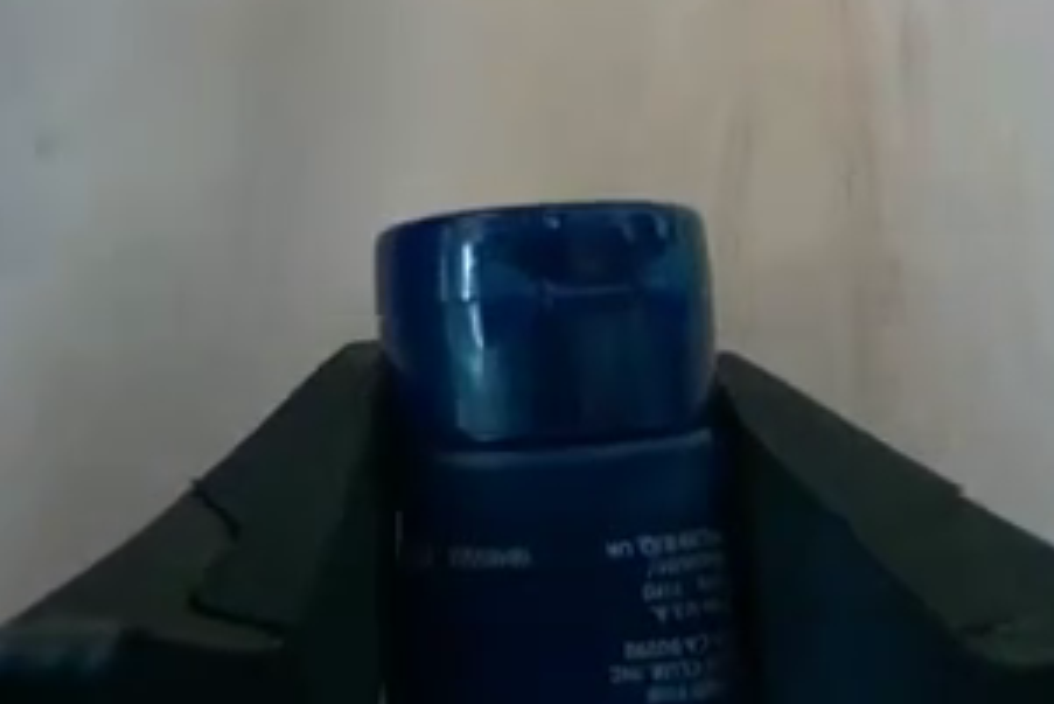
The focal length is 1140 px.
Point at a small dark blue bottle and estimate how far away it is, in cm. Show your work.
Location: (541, 316)
Endpoints: (402, 516), (724, 509)
Apparent size = sqrt((724 - 402)^2 + (516 - 509)^2) = 322 px
Real size: about 2.5 cm
Distance from the camera = focal length * real size / apparent size = 1140 * 2.5 / 322 = 8.9 cm
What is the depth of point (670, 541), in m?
0.085
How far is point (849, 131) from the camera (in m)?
0.123
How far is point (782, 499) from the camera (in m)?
0.080
